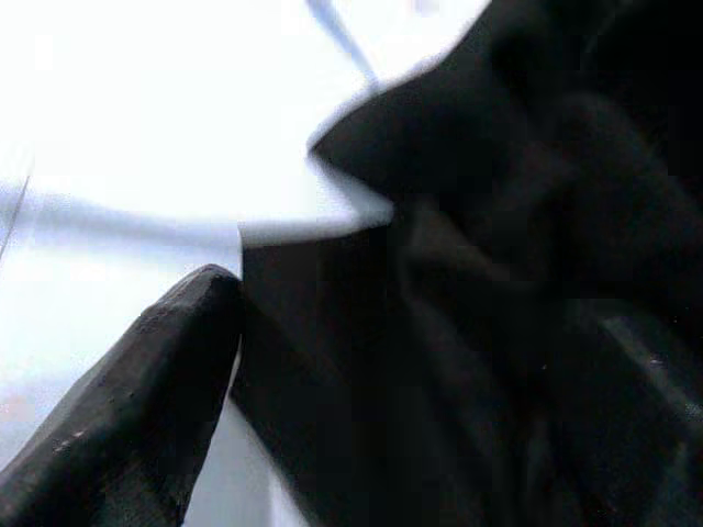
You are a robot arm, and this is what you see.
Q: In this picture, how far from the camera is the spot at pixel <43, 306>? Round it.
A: 4 in.
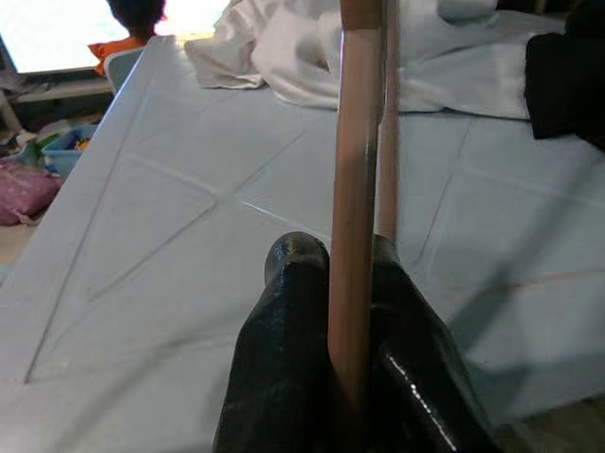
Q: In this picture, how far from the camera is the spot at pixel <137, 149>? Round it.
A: 11 in.
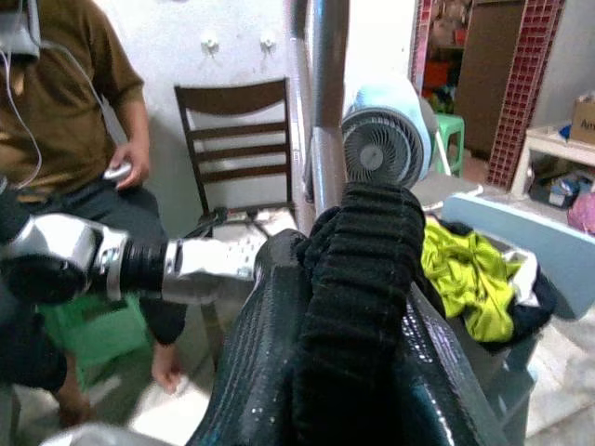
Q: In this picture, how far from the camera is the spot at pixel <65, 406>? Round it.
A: 42 in.
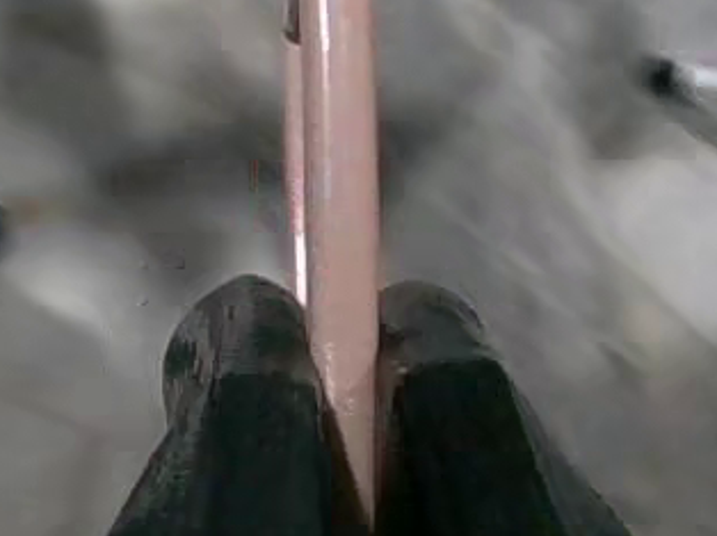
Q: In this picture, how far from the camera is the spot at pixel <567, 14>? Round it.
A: 35 in.
